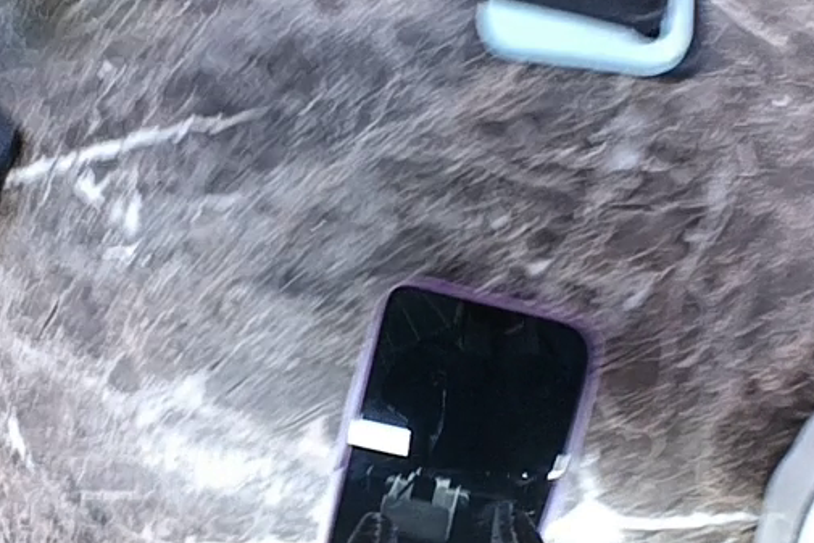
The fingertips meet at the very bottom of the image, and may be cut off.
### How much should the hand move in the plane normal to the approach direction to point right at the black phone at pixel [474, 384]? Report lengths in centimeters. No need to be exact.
The sideways and vertical offset from the gripper's axis to the black phone at pixel [474, 384] is 1cm right and 2cm down.

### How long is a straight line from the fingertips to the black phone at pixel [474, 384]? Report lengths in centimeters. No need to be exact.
Approximately 8cm.

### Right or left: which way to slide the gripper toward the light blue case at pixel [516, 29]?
It's right for the light blue case at pixel [516, 29].

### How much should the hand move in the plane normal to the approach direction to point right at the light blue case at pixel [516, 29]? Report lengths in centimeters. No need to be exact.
Aligning the claw with the light blue case at pixel [516, 29] in the gripper's frame takes 3cm right and 8cm up.

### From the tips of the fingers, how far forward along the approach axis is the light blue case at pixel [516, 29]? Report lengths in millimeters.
Close to 141mm.

